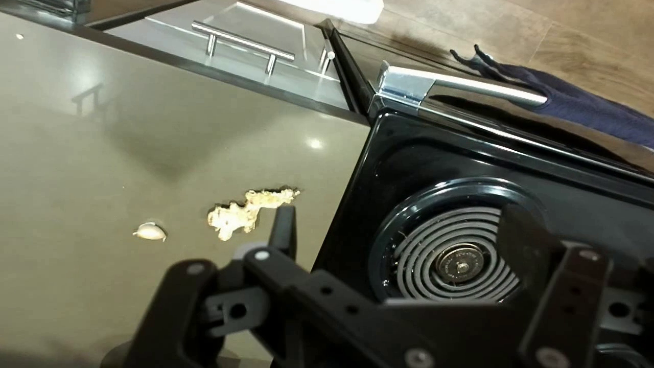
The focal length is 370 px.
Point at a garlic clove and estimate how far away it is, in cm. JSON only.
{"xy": [150, 232], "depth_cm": 44.3}
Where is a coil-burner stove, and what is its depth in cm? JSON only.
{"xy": [357, 215], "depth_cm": 45.9}
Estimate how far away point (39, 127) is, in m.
0.377
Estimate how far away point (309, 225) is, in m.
0.461
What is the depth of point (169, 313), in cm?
8.9
